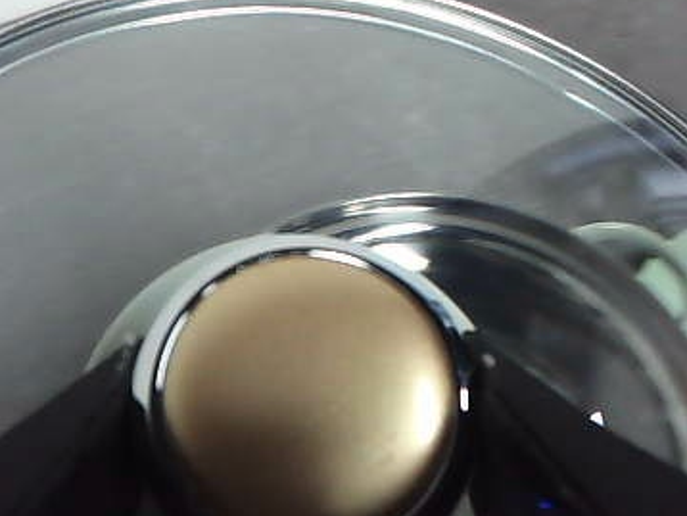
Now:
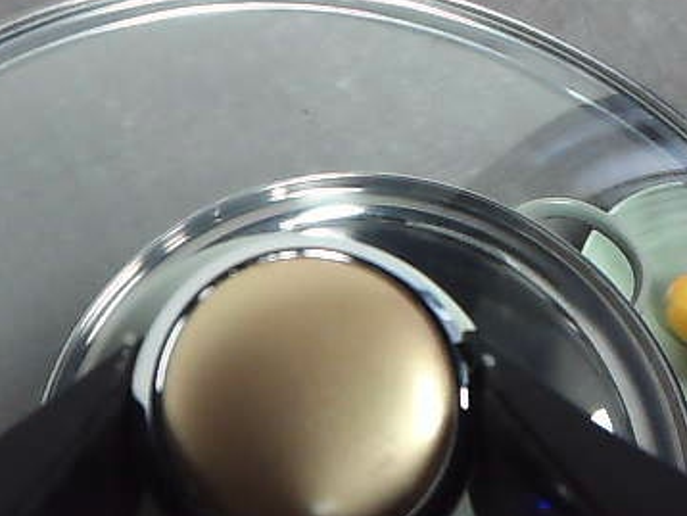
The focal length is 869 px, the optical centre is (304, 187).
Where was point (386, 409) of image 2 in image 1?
moved
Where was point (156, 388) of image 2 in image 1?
moved
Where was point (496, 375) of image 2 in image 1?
on the gripper
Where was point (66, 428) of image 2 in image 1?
on the gripper
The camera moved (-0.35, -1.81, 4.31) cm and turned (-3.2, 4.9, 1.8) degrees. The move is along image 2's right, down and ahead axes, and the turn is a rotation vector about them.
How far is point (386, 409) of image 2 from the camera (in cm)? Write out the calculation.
Match in image 1: it moved, so can't triangulate
Depth by eye ≈ 10.8 cm
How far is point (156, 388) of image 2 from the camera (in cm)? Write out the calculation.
Match in image 1: it moved, so can't triangulate
Depth by eye ≈ 11.0 cm
